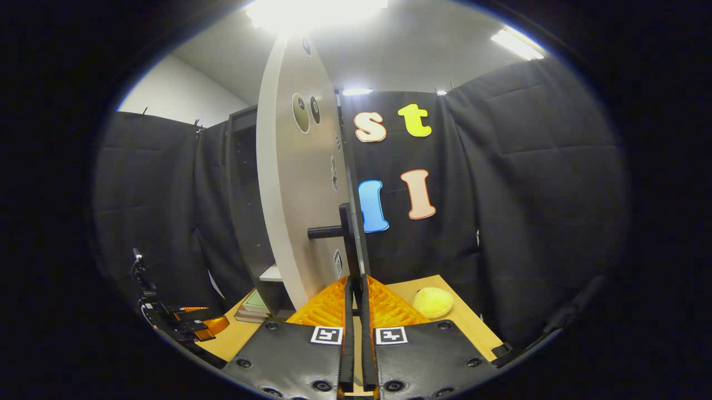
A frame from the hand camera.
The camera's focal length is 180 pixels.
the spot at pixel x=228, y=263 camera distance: 63.6 centimeters
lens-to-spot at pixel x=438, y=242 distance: 67.7 centimeters
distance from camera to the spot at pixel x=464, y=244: 65.9 centimeters
